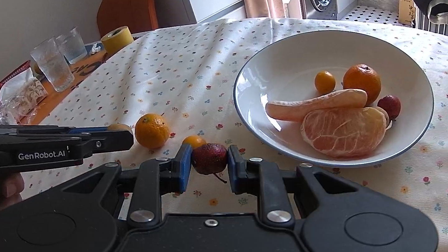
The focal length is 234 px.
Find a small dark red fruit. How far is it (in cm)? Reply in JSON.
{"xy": [210, 158], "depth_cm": 12.3}
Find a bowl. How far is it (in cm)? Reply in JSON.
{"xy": [267, 74], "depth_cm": 26.3}
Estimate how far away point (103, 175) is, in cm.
8.0
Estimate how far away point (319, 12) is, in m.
1.63
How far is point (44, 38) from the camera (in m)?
1.03
